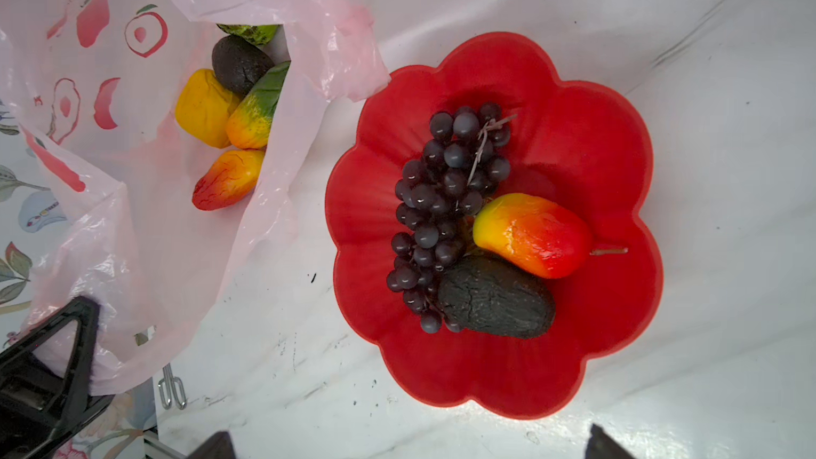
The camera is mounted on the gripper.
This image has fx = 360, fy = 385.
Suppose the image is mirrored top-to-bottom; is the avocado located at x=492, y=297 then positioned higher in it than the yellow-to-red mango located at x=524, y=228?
yes
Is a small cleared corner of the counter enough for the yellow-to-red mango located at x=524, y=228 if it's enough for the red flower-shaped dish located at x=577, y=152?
yes
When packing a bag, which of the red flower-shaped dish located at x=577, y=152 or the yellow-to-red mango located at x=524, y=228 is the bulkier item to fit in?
the red flower-shaped dish
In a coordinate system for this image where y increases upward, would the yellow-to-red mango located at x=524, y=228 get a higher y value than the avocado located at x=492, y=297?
yes
